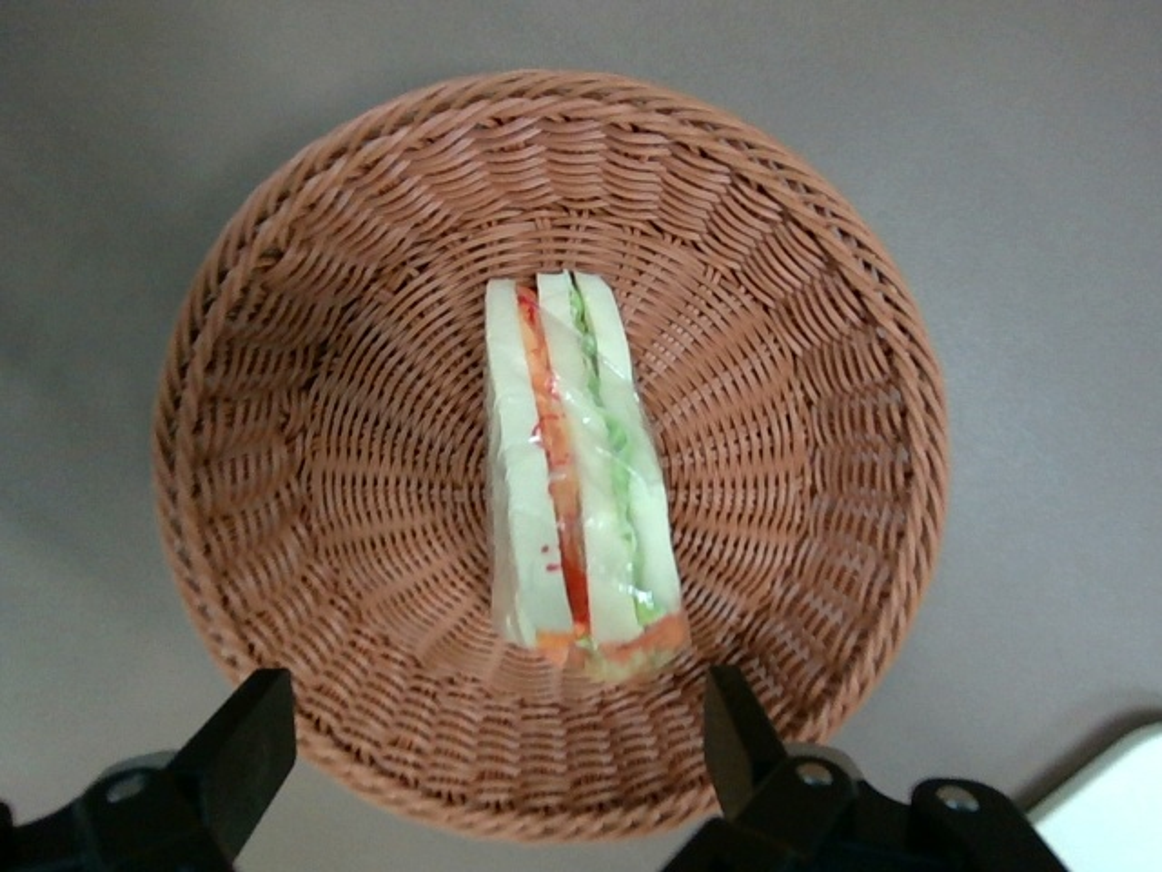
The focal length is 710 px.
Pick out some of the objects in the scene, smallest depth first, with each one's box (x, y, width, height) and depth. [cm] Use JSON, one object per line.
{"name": "wrapped sandwich", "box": [487, 272, 201, 407], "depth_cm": 19.0}
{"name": "brown wicker basket", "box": [154, 71, 792, 770], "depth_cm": 29.8}

